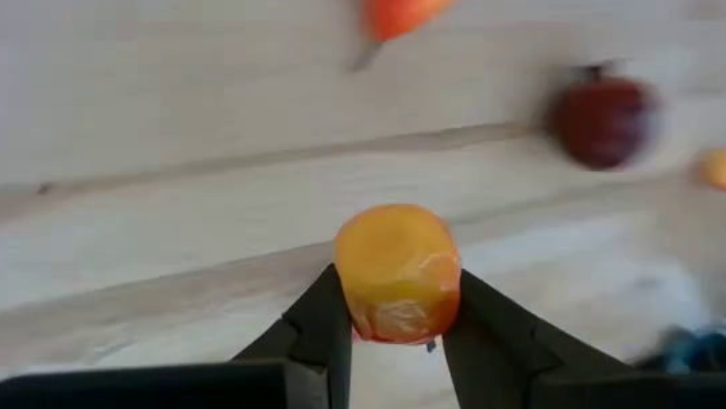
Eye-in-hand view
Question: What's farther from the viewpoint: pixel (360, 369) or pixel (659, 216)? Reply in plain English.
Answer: Pixel (659, 216).

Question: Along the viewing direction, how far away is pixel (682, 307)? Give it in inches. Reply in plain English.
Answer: Looks like 15.4 in.

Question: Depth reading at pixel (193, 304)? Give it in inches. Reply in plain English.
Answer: The depth is 7.4 in.

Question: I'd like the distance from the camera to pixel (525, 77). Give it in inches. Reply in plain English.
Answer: Approximately 8.4 in.

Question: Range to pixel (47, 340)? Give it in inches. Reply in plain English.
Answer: Depth: 6.6 in.

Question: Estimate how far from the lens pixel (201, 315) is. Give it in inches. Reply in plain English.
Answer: It's about 7.5 in away.

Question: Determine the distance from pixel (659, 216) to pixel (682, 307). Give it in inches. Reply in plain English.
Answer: I'd say 5.3 in.

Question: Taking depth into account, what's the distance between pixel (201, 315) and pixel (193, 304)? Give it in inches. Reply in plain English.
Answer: About 0.3 in.

